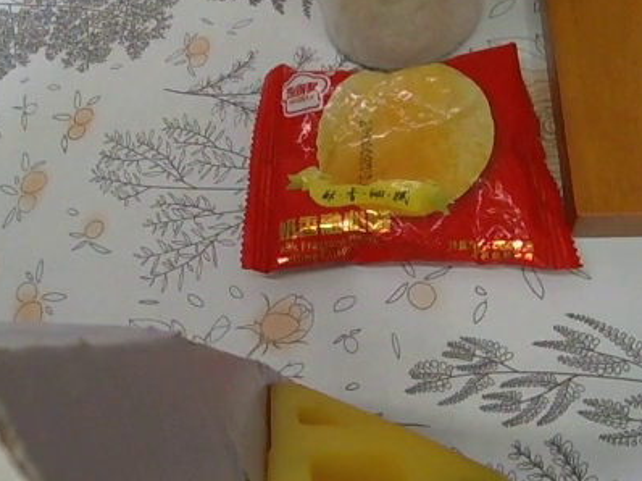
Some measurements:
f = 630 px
Looking at this photo, what's the depth of the spot at 610,168?
Along the camera's viewing axis, the spot at 610,168 is 7.9 in out.
Give the depth of the spot at 429,84 relative to the camera.
The picture puts the spot at 429,84 at a depth of 8.6 in.
Range to the spot at 391,380?
In camera coordinates, the spot at 391,380 has a depth of 8.2 in.
depth of the spot at 507,331
From the lens, the spot at 507,331 is about 8.1 in away.
From where this photo was taken, how far away is the spot at 583,404?
The camera is separated from the spot at 583,404 by 7.7 in.
